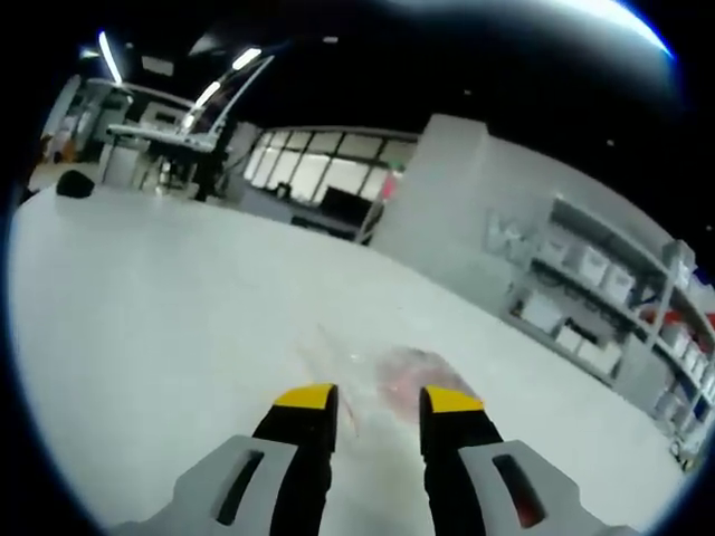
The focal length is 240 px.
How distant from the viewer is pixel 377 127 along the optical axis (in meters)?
3.52

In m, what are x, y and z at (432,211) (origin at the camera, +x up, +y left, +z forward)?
(0.754, -0.688, 2.553)

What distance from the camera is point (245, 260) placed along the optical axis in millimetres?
274

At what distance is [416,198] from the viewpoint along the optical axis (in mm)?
2630

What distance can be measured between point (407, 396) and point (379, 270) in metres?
0.50

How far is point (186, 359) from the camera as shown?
96 mm

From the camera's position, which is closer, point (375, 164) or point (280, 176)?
point (375, 164)

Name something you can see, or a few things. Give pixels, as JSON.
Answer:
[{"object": "white table", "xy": [156, 302]}, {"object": "clear resealable bag", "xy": [404, 375]}]

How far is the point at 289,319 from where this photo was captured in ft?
0.65

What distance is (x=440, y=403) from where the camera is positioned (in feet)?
0.29

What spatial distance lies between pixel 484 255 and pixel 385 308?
224.2 centimetres

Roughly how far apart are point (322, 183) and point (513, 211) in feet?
11.01

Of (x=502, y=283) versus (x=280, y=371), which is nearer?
(x=280, y=371)

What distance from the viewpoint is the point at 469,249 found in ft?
7.62

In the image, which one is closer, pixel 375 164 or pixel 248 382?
pixel 248 382

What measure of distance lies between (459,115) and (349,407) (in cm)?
325.6

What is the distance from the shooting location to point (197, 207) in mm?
422

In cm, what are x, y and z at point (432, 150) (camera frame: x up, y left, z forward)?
(156.3, -74.1, 252.6)
